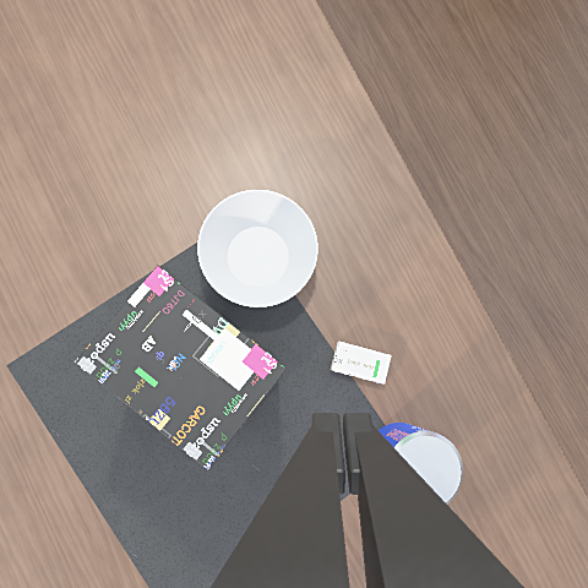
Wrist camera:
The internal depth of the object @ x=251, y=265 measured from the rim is 0.048 metres.
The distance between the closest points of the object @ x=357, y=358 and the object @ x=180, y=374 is 0.060 metres.
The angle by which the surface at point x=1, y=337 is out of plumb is 90°.
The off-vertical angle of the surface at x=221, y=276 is 30°.
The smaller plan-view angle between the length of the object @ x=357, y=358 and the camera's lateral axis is 15°.
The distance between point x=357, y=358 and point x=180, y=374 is 0.267 metres.
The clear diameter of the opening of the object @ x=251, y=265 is 0.126 metres.
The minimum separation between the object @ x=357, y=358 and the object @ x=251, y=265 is 0.079 metres.
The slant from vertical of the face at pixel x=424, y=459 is 90°.
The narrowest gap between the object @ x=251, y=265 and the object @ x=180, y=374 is 0.023 metres.
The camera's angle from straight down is 9°.
